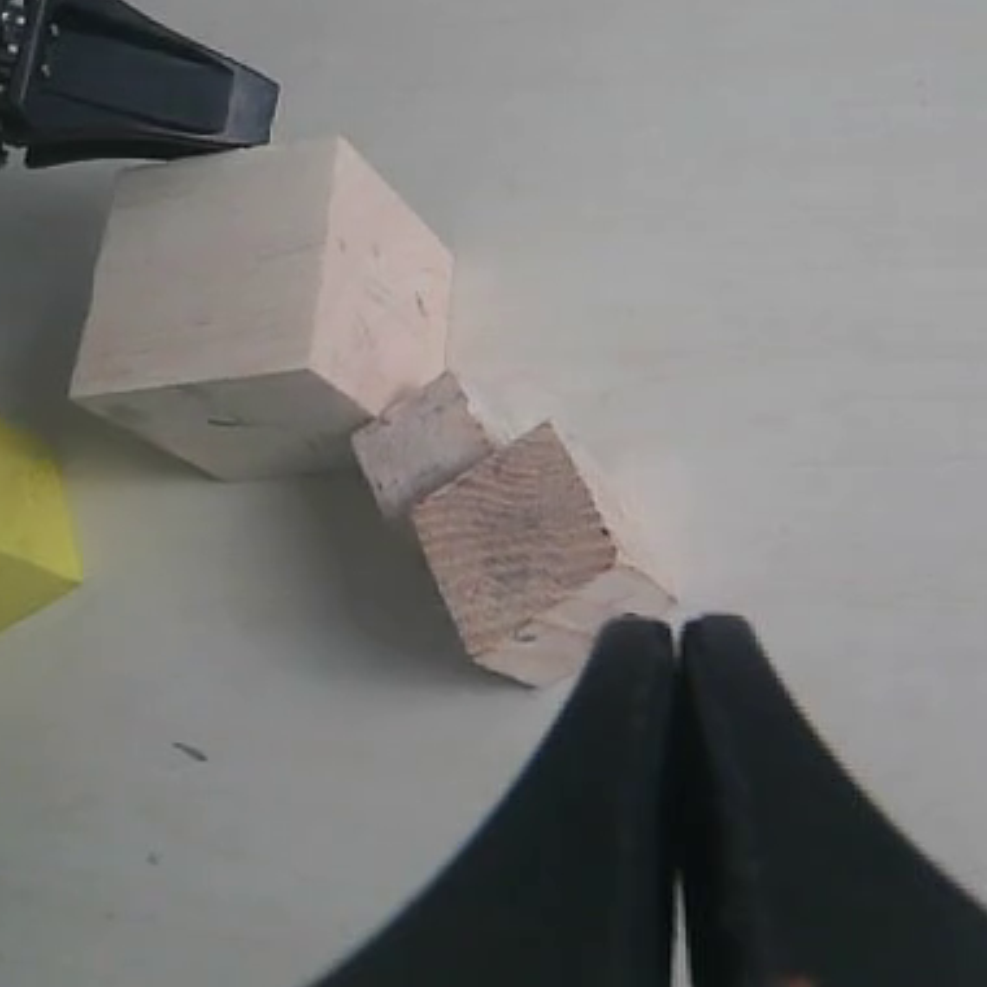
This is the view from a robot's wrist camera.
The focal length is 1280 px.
### What does the pale wooden cube @ x=268, y=310 measure across?
A. 0.023 m B. 0.240 m C. 0.109 m D. 0.050 m
C.

